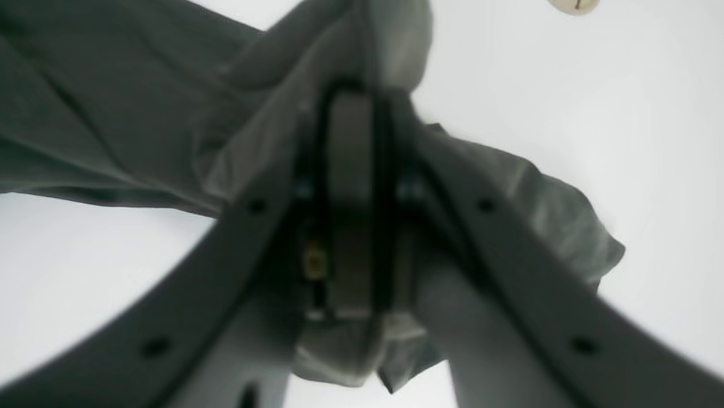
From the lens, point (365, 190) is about 3.7in away.
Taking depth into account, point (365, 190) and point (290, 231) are 0.6in apart.
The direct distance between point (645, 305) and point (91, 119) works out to 17.3in.
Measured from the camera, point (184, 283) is 2.8in away.
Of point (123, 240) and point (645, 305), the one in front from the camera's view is point (123, 240).
